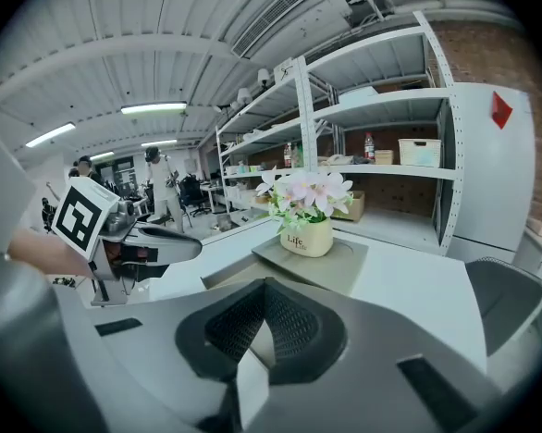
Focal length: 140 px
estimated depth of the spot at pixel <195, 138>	171.5 inches
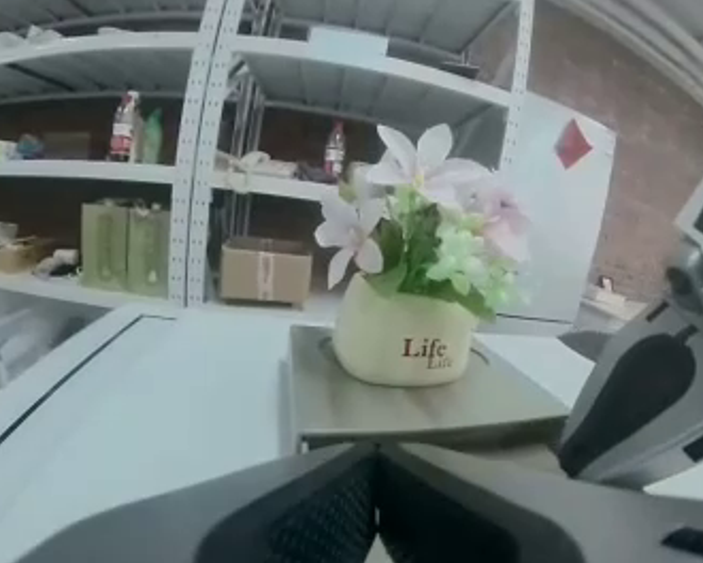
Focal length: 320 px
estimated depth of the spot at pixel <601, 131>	40.2 inches
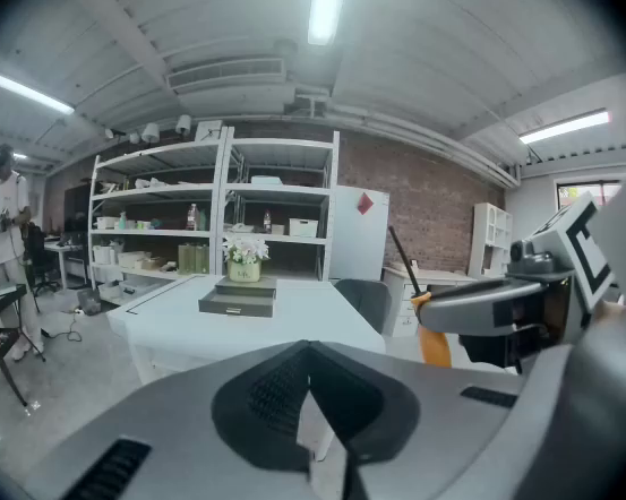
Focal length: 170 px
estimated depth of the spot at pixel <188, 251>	53.2 inches
